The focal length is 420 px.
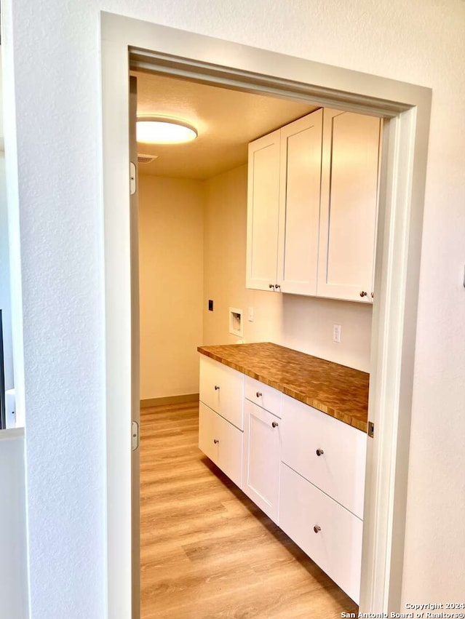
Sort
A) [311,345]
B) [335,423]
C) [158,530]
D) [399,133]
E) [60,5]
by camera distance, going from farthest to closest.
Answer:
[311,345] > [158,530] > [335,423] > [399,133] > [60,5]

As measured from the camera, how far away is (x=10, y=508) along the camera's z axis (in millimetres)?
1049

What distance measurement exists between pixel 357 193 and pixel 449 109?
63 cm

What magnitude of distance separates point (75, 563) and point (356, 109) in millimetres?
1552

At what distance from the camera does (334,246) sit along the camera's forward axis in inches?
87.6

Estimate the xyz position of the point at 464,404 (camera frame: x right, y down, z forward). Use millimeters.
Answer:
(858, 349, 1552)

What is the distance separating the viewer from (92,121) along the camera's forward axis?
1006mm

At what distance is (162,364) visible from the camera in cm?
457

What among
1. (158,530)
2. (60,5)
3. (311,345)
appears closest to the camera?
(60,5)

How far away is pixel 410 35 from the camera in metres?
1.35

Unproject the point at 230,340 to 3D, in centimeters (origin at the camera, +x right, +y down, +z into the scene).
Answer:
(-2, 30, 412)

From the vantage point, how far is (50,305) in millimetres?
1006

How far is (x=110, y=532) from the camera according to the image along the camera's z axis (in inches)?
42.5

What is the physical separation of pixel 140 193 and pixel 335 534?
359 cm

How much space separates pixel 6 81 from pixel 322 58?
86 centimetres

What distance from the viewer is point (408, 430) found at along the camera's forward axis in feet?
4.86

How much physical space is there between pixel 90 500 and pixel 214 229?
11.8ft

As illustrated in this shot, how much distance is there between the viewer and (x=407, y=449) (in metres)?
1.49

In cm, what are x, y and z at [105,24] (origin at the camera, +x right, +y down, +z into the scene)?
(-30, -67, 99)

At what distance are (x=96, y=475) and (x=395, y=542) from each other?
1.10 metres

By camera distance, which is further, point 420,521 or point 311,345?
point 311,345

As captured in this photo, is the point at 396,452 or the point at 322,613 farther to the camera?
the point at 322,613

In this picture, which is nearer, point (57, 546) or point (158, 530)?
point (57, 546)
